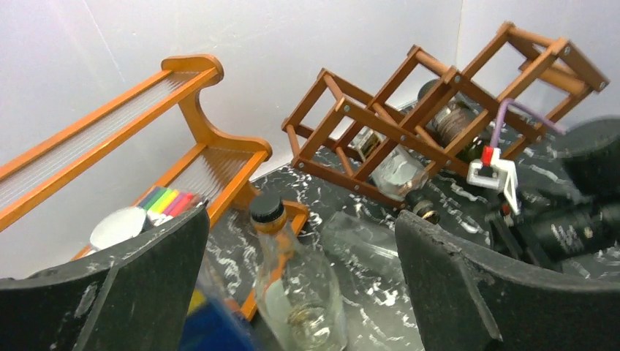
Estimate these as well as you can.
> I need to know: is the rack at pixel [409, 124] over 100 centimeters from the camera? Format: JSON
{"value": false}
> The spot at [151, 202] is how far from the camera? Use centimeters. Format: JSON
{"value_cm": 43.2}
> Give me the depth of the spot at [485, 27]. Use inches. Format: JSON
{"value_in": 29.5}
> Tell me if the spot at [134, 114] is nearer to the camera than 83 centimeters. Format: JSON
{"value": true}
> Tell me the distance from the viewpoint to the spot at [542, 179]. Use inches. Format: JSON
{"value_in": 21.6}
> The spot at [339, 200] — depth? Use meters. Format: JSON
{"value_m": 0.605}
